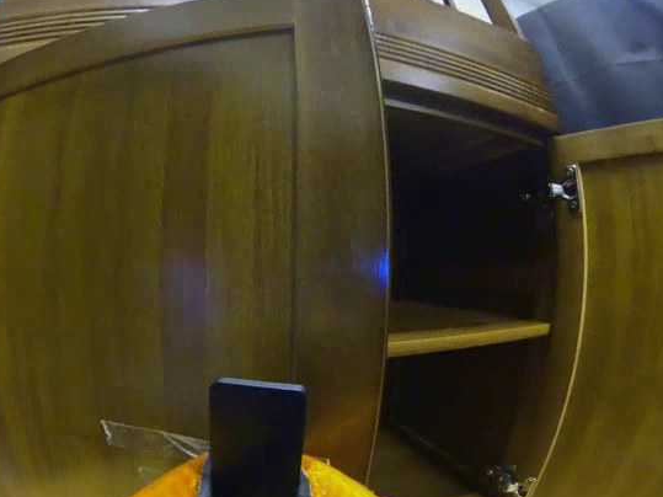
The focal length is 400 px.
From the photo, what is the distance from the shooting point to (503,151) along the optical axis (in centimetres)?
39.4

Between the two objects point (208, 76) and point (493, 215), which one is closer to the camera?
point (208, 76)

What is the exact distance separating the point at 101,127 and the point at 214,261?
89 millimetres

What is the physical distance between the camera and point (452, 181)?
53.0 centimetres

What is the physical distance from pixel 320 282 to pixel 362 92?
0.086 meters

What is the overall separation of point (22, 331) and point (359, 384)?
0.164 metres

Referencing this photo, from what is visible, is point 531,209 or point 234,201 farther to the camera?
point 531,209

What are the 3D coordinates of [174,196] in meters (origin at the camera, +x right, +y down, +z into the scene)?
(-0.061, -0.025, 0.146)

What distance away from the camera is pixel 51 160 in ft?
0.485

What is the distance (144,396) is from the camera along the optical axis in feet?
0.468

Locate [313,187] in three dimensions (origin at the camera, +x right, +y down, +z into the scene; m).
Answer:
(-0.006, -0.026, 0.144)

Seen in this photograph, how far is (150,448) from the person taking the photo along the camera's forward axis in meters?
0.140

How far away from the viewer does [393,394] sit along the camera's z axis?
0.646m

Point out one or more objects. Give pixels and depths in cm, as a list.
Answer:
- flat black handle [257,439]: 10.3 cm

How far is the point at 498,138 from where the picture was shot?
0.350m

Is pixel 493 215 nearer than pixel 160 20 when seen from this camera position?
No

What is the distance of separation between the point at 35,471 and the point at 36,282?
134 mm

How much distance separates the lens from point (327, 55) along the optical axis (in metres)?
0.144
